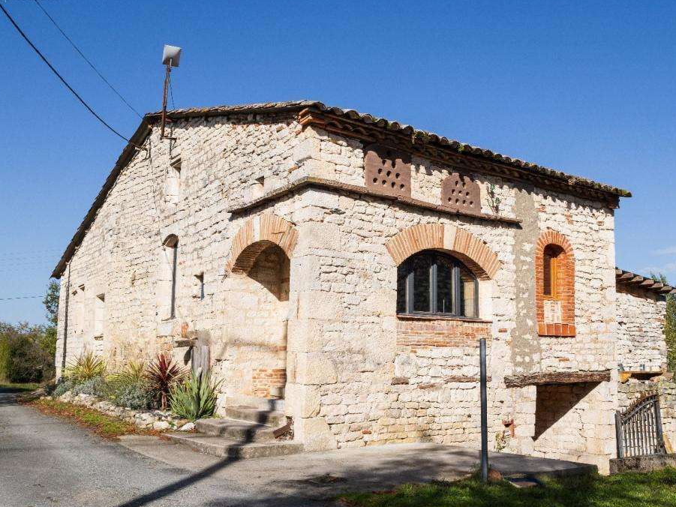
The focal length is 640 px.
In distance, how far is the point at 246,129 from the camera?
10588 mm

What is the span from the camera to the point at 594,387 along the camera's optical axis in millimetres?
11852

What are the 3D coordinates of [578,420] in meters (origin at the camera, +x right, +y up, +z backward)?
(4.62, -3.20, -11.87)

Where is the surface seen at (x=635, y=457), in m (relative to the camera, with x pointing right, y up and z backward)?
(3.63, -2.49, -7.48)

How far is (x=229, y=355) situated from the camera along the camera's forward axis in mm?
10447

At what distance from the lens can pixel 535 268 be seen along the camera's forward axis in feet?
36.7

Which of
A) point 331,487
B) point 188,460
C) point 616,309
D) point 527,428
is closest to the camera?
point 331,487

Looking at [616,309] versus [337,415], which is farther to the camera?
[616,309]

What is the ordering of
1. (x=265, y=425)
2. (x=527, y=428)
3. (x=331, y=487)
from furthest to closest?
(x=527, y=428)
(x=265, y=425)
(x=331, y=487)

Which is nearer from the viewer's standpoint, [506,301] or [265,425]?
[265,425]

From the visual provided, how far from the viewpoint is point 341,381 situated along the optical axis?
8.57 metres

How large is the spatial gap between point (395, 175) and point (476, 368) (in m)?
3.31

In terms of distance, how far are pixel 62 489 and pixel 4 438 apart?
4016 millimetres

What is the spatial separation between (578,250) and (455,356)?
3.93 m

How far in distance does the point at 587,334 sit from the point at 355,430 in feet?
18.4

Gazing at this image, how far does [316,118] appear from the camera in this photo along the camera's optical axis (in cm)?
883

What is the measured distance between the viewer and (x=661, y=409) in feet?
41.2

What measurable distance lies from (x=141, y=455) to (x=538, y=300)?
23.0 feet

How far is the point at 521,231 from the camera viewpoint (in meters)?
11.1

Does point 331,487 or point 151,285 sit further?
point 151,285

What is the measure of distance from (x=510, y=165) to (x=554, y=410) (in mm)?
4909

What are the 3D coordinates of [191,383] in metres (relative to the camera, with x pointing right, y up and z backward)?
(-2.33, -2.08, -10.28)

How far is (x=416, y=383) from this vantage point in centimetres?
935
